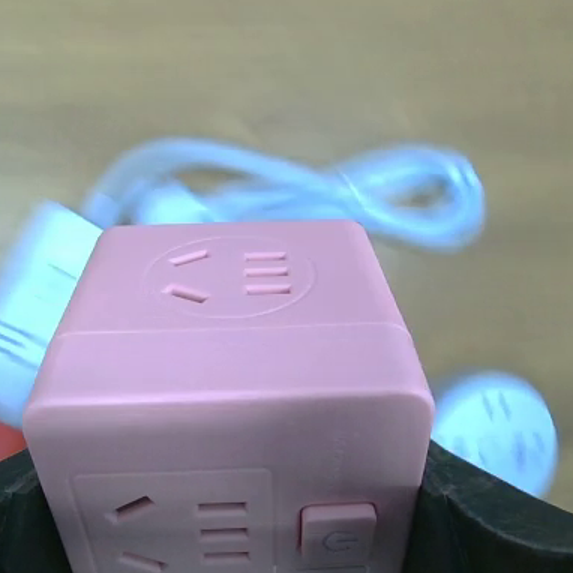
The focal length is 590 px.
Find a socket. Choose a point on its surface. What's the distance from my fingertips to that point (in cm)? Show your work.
Where the fingertips would meet: pixel (243, 414), depth ≈ 14.9 cm
Socket: pixel (227, 420), depth ≈ 8.2 cm
Ahead = object depth - fingertip depth = 8.2 - 14.9 = -6.7 cm
Right of the fingertips ≈ 0.0 cm
Down from the fingertips ≈ -0.6 cm
Straight-line distance = √(ahead² + right² + down²) = √((-6.7)² + 0.0² + (-0.6)²) = 6.7 cm
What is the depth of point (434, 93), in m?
0.37
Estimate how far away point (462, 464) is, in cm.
10.0
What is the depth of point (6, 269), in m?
0.32
